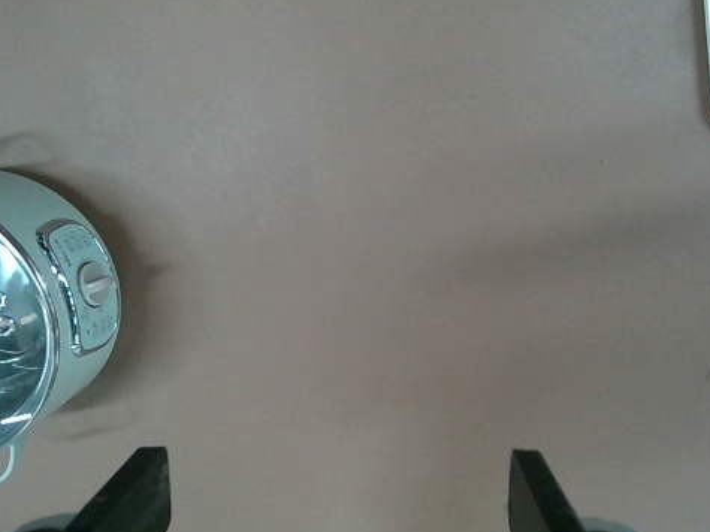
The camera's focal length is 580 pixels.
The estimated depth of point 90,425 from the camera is 64 centimeters.
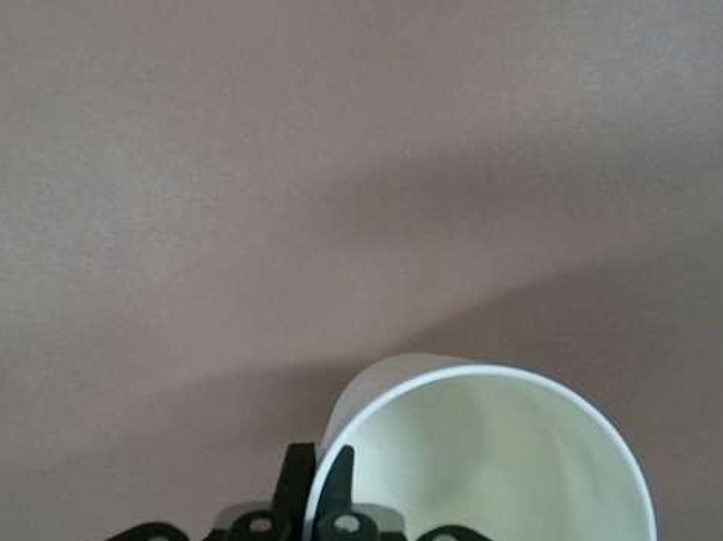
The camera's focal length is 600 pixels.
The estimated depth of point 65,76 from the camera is 22 centimeters.
